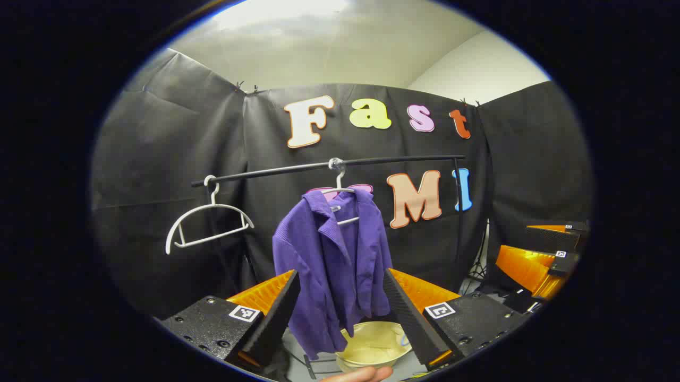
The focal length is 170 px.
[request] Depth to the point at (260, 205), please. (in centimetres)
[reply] 72.5 cm, roughly.
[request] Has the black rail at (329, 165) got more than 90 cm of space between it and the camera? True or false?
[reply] false
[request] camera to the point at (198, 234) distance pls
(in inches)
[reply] 16.5 in or so.
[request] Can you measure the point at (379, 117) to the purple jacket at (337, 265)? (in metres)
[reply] Close to 0.811 m.
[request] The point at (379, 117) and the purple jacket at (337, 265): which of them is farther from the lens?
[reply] The point at (379, 117) sits farther back.
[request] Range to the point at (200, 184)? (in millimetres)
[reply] The point at (200, 184) sits about 360 mm away.
